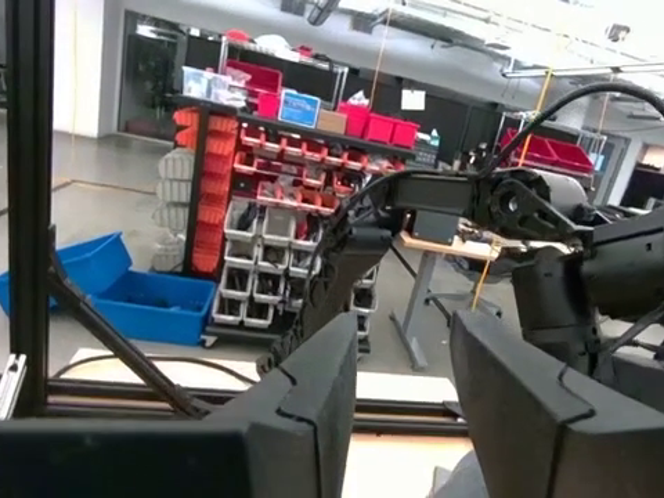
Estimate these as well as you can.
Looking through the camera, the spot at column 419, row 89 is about 5221 millimeters away.
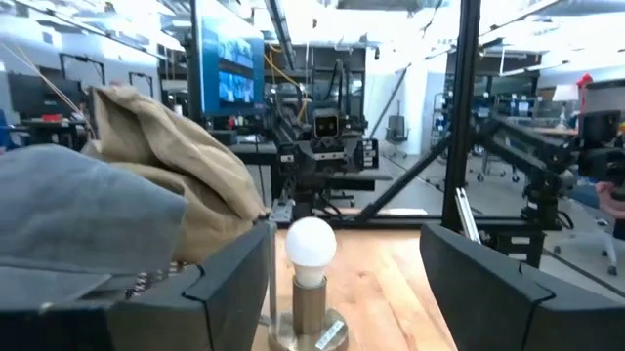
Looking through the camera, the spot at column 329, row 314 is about 396 millimeters away.
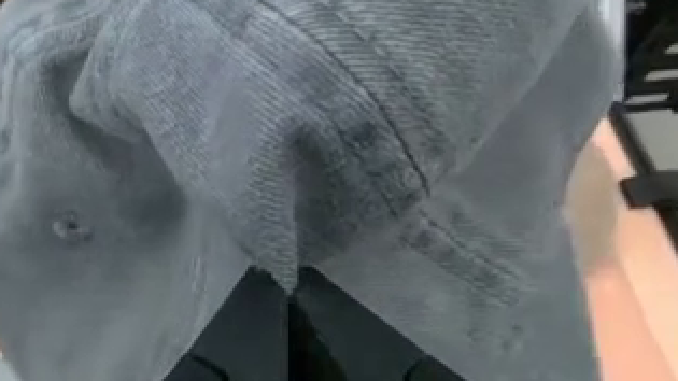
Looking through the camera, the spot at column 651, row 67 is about 817 millimeters away.
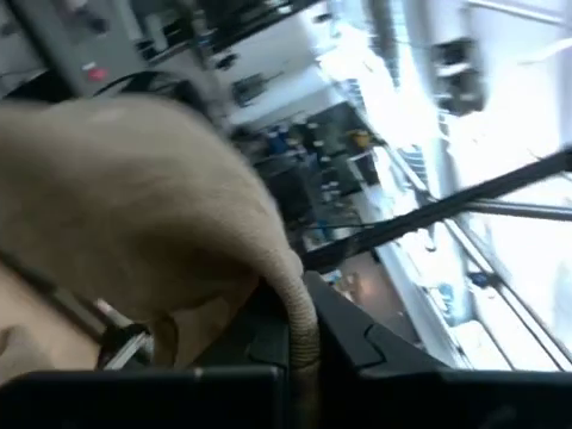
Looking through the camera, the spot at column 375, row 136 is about 5182 millimeters away.
